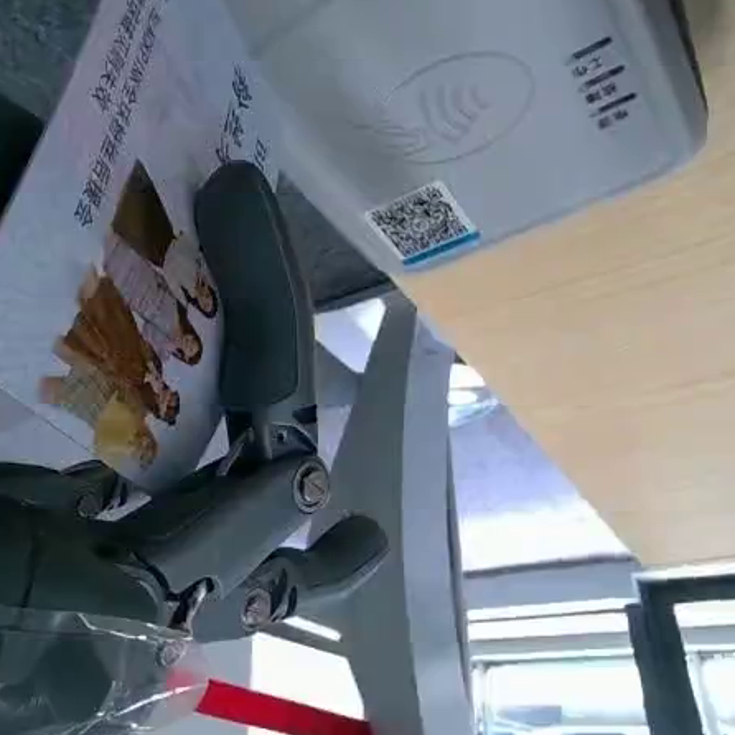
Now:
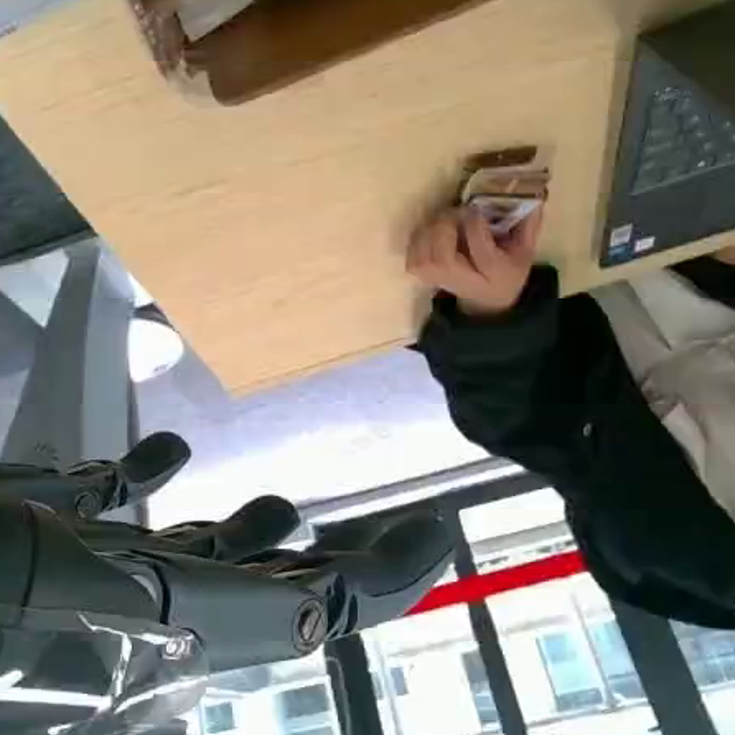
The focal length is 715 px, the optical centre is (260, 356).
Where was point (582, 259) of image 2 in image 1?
out of view
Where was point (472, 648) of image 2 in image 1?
out of view
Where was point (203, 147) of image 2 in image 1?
out of view
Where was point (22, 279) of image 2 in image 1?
[342, 328]
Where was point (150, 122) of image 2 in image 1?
[662, 311]
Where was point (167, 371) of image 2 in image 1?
[482, 417]
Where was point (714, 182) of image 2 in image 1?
out of view
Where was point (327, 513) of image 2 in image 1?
[658, 570]
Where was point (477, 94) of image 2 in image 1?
out of view
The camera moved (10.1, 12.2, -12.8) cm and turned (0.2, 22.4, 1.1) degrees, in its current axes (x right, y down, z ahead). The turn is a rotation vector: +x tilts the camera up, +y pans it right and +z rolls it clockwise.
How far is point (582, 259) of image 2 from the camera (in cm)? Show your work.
In image 1: out of view, so can't triangulate
Depth by eye: about 63.9 cm
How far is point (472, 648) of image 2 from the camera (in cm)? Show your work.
In image 1: out of view, so can't triangulate
Depth by eye: about 332.7 cm
